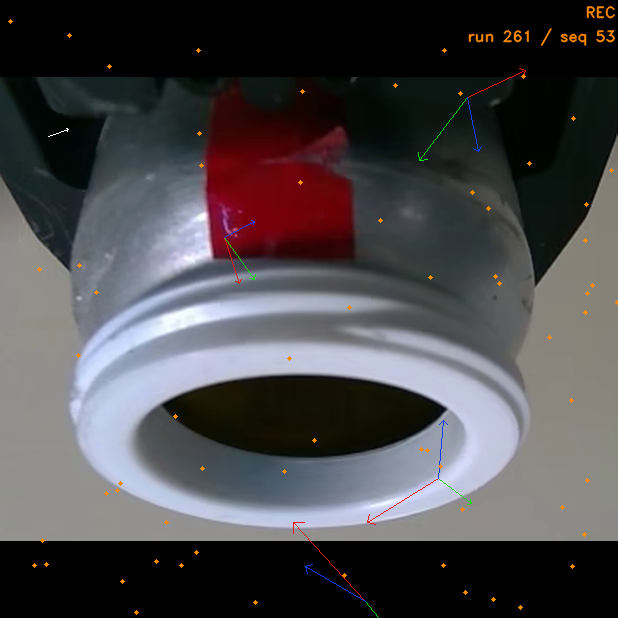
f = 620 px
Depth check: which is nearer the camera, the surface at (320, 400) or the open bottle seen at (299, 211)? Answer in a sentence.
Comparing the surface at (320, 400) and the open bottle seen at (299, 211), the smaller distance from the camera belongs to the open bottle seen at (299, 211).

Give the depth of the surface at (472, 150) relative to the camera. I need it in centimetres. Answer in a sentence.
The surface at (472, 150) lies at roughly 7.6 centimeters from the camera.

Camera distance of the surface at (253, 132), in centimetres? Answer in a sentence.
The surface at (253, 132) is at a depth of 6.9 centimeters.

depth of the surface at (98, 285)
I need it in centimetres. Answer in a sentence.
The distance between the lens and the surface at (98, 285) is 7.9 centimeters.

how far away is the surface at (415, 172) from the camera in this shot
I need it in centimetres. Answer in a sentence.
The depth of the surface at (415, 172) is 7.0 centimeters.

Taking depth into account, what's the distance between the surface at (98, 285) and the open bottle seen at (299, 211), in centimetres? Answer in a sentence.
The distance separating the surface at (98, 285) and the open bottle seen at (299, 211) is roughly 2.8 centimeters.

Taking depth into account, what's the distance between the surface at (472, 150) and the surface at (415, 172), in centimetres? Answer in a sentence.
Between the surface at (472, 150) and the surface at (415, 172), the distance is 1.1 centimeters.

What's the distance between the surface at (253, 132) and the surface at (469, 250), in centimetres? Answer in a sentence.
As the crow flies, the surface at (253, 132) to the surface at (469, 250) is 2.8 centimeters.

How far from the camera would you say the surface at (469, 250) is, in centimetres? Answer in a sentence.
The image puts the surface at (469, 250) at a depth of 7.2 centimeters.

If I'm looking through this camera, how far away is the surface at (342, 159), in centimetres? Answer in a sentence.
Relative to the camera, the surface at (342, 159) sits at a depth of 6.8 centimeters.

